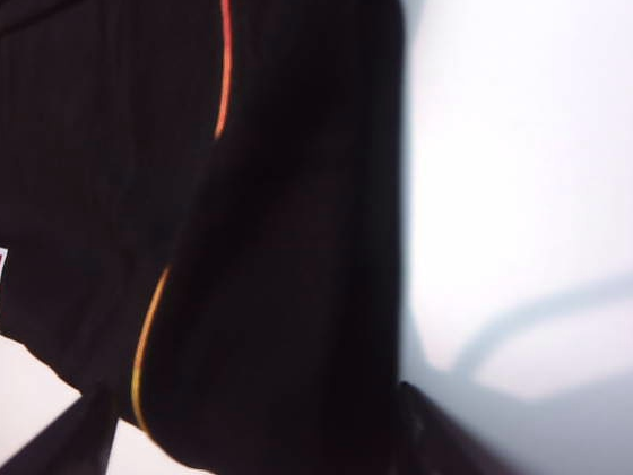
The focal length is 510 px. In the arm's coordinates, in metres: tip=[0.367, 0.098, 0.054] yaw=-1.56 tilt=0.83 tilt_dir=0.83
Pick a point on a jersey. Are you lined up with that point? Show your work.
Jersey: at (170, 106)
Spot straight below the gripper: (308, 379)
Offset right in the picture ~ -0.061 m
Offset up in the picture ~ 0.064 m
Picture right, in the arm's axes = (cos(yaw), sin(yaw)) = (cos(-1.56), sin(-1.56)) = (0.011, -1.000)
Picture up, in the arm's axes = (-sin(yaw), cos(yaw)) = (1.000, 0.011)
Move = offset right * picture right + offset up * picture up = -0.061 * (0.011, -1.000) + 0.064 * (1.000, 0.011) = (0.063, 0.062) m
Goal = tip + move = (0.367, 0.098) + (0.063, 0.062) = (0.430, 0.160) m
Length of the move = sqrt(0.063**2 + 0.062**2) = 0.088 m
Lined up (within 0.02 m)? 0.088 >= 0.02, so no
